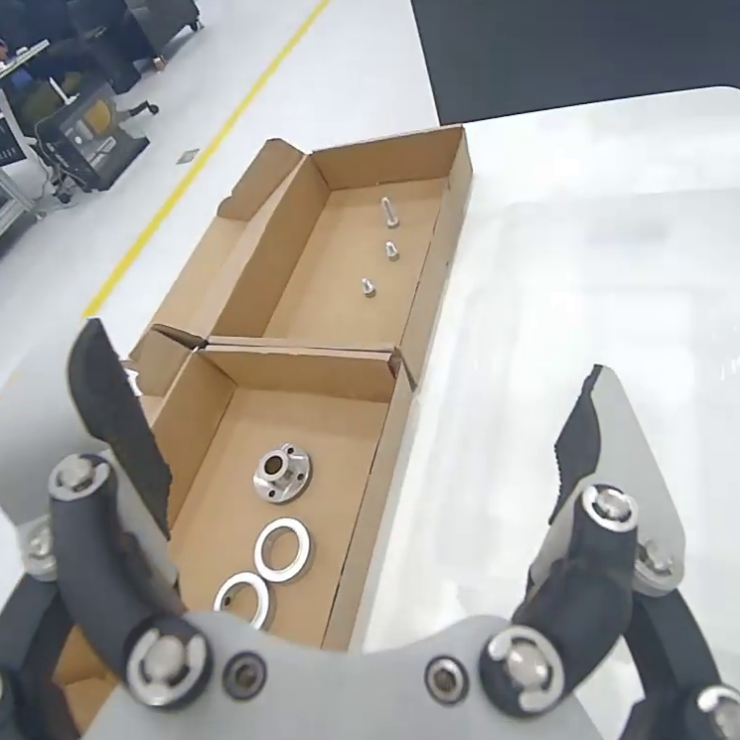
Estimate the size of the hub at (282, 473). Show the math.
True size: about 5.3 cm
Endpoints: (269, 501), (296, 447)
Apparent size = sqrt((296 - 269)^2 + (501 - 447)^2) = 60 px
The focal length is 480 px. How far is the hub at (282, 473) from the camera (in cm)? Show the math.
Depth = focal length * true size / apparent size = 480 * 5.3 / 60 = 42.4 cm
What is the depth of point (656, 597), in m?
0.08
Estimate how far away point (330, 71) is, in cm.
270.5
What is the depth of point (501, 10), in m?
1.02
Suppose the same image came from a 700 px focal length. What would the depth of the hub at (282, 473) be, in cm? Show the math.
Depth = focal length * true size / apparent size = 700 * 5.3 / 60 = 61.8 cm
